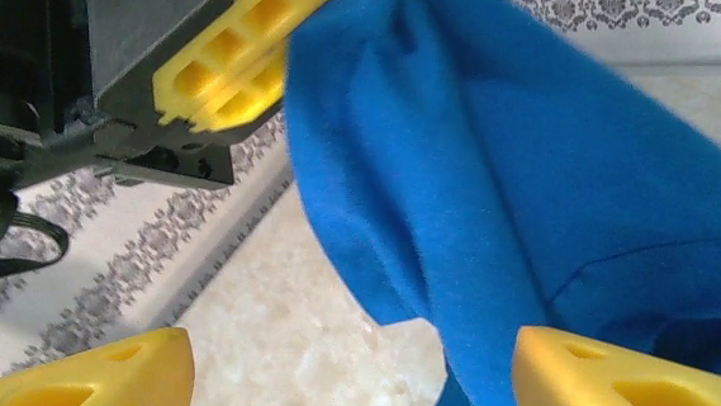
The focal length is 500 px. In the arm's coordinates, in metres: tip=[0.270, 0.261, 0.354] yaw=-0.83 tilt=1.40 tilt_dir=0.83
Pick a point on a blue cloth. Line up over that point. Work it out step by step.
Blue cloth: pixel (455, 171)
Where the gripper would land: below the image
Error right in the image ≈ 0.025 m
Error up in the image ≈ 0.053 m
Image right, in the arm's axes = (cos(yaw), sin(yaw)) = (cos(-0.83), sin(-0.83)) = (0.675, -0.738)
Image up, in the arm's axes = (-sin(yaw), cos(yaw)) = (0.738, 0.675)
Move = error right × image right + error up × image up = 0.025 × (0.675, -0.738) + 0.053 × (0.738, 0.675) = (0.056, 0.017) m
New position = tip + move = (0.270, 0.261) + (0.056, 0.017) = (0.326, 0.278) m
Distance to move = √(0.056² + 0.017²) = 0.059 m
Already lined up (within 0.02 m)? 0.059 ≥ 0.02, so no
